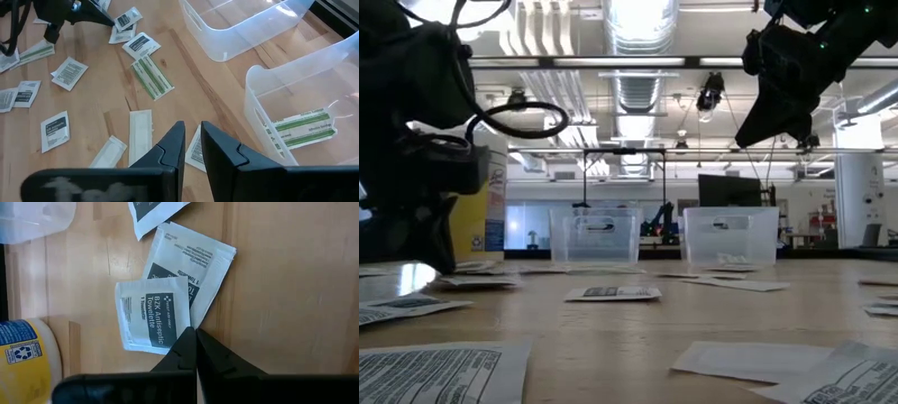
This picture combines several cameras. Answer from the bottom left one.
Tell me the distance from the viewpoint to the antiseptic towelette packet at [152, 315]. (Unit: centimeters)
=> 12.0 centimeters or so.
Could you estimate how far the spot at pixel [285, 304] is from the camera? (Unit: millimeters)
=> Estimated at 85 millimeters.
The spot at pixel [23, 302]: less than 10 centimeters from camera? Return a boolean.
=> False
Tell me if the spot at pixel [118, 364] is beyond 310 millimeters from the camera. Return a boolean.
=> False
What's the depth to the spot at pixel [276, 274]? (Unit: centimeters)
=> It's 8.6 centimeters away.
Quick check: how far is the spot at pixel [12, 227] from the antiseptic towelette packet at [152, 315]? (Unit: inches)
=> About 10.9 inches apart.
